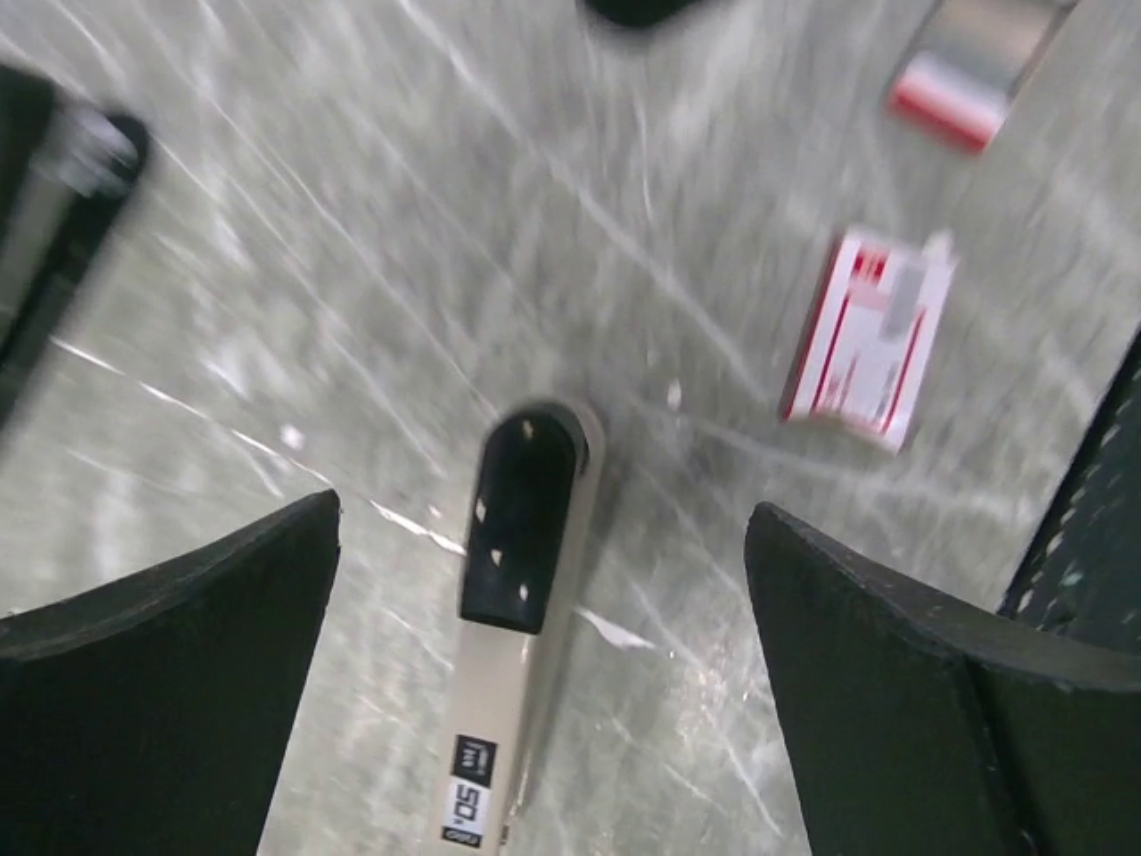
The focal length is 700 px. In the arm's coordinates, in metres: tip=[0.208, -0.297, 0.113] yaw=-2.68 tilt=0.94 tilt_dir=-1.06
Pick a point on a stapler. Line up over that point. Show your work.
Stapler: pixel (537, 489)
Where the gripper would land: (559, 505)
Gap right in the picture ~ -0.007 m
Gap up in the picture ~ 0.004 m
Picture right, in the arm's axes = (cos(yaw), sin(yaw)) = (cos(-2.68), sin(-2.68)) = (-0.895, -0.445)
Picture up, in the arm's axes = (-sin(yaw), cos(yaw)) = (0.445, -0.895)
Move = gap right * picture right + gap up * picture up = -0.007 * (-0.895, -0.445) + 0.004 * (0.445, -0.895) = (0.008, 0.000) m
New position = tip + move = (0.208, -0.297) + (0.008, 0.000) = (0.216, -0.297) m
Length of the move = sqrt(0.008**2 + 0.000**2) = 0.008 m
Already lined up (within 0.02 m)? 0.008 < 0.02, so yes
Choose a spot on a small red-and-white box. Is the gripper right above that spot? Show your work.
Small red-and-white box: pixel (869, 337)
Where the gripper would land: (559, 505)
Gap right in the picture ~ 0.100 m
Gap up in the picture ~ 0.055 m
Picture right, in the arm's axes = (cos(yaw), sin(yaw)) = (cos(-2.68), sin(-2.68)) = (-0.895, -0.445)
Picture up, in the arm's axes = (-sin(yaw), cos(yaw)) = (0.445, -0.895)
Move = gap right * picture right + gap up * picture up = 0.100 * (-0.895, -0.445) + 0.055 * (0.445, -0.895) = (-0.065, -0.094) m
New position = tip + move = (0.208, -0.297) + (-0.065, -0.094) = (0.143, -0.391) m
Length of the move = sqrt((-0.065)**2 + (-0.094)**2) = 0.114 m
Lined up (within 0.02 m)? 0.114 >= 0.02, so no
